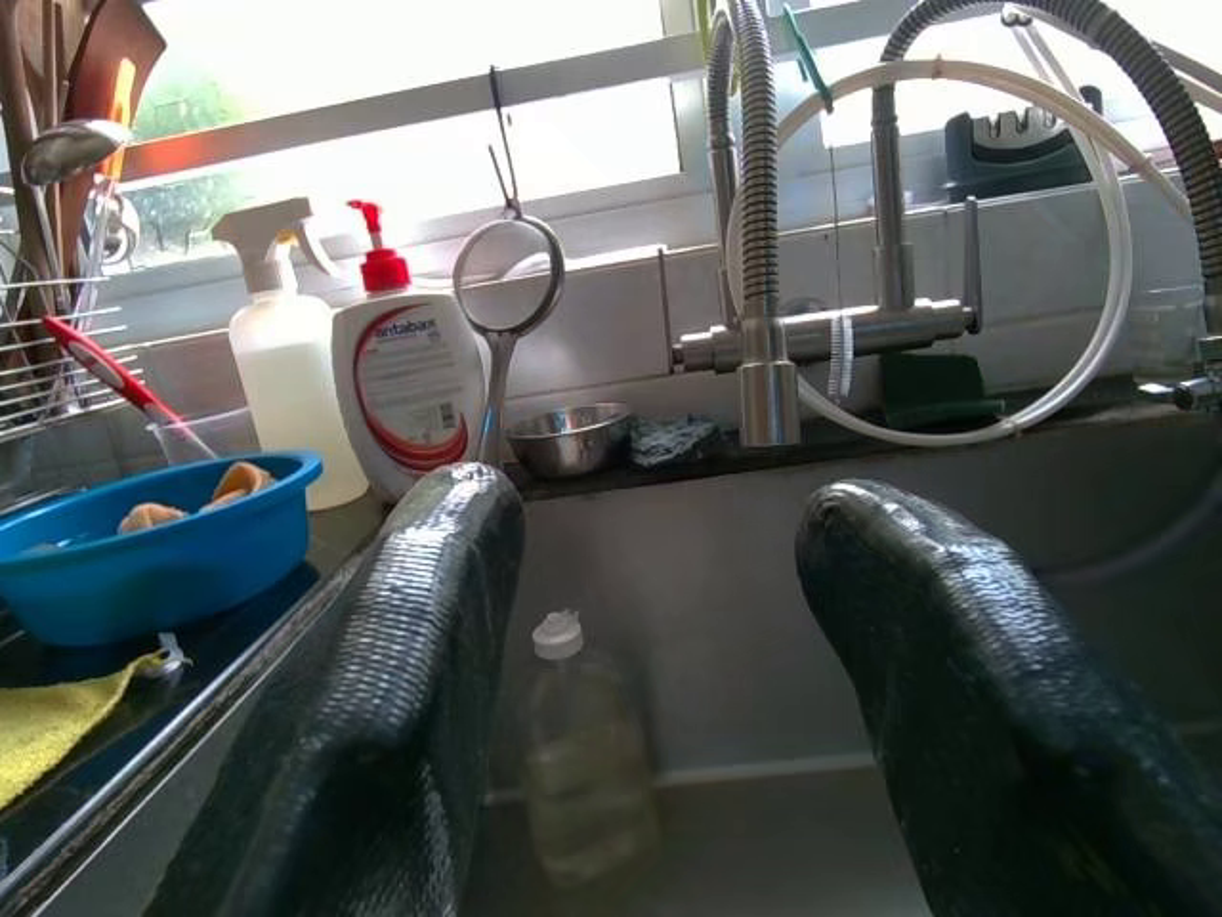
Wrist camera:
Hey, could you tell me where the bottle sits relative to the gripper camera? Give me x, y, z in inches, with the axes defined as x right, y down, z forward.
Answer: (-8.9, -3.1, 19.7)
